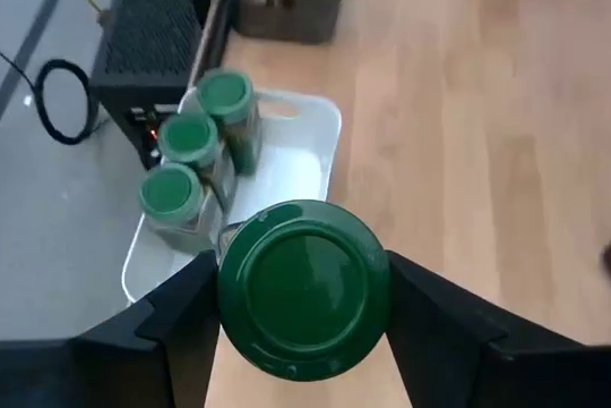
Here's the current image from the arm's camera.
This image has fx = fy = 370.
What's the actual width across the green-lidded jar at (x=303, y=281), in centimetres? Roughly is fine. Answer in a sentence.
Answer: The physical width of the green-lidded jar at (x=303, y=281) comes out to 4 centimetres.
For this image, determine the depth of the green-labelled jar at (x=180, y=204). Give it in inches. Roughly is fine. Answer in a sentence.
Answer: From the viewpoint of this photo, the green-labelled jar at (x=180, y=204) is 10 inches away.
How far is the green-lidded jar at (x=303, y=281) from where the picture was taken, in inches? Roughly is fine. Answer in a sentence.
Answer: Relative to the camera, the green-lidded jar at (x=303, y=281) sits at a depth of 3 inches.
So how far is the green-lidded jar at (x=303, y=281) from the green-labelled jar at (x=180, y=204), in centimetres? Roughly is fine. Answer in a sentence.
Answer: The direct distance between the green-lidded jar at (x=303, y=281) and the green-labelled jar at (x=180, y=204) works out to 18 centimetres.
